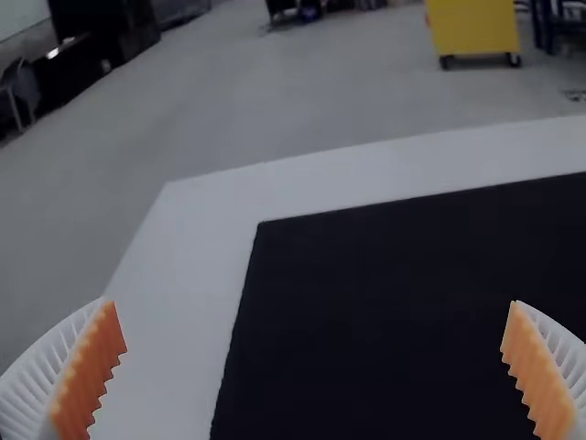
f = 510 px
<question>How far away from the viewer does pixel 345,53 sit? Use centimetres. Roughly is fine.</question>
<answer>Along the camera's viewing axis, pixel 345,53 is 443 cm out.</answer>
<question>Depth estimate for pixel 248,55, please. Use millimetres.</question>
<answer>Along the camera's viewing axis, pixel 248,55 is 5125 mm out.</answer>
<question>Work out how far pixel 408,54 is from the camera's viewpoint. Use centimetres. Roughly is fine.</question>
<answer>The camera is separated from pixel 408,54 by 403 cm.</answer>
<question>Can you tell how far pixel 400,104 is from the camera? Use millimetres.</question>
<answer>From where the picture was taken, pixel 400,104 is about 3150 mm away.</answer>
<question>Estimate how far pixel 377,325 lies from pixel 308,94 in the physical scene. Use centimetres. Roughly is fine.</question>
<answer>The actual distance between pixel 308,94 and pixel 377,325 is close to 336 cm.</answer>
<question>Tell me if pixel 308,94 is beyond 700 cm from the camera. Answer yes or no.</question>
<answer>No.</answer>
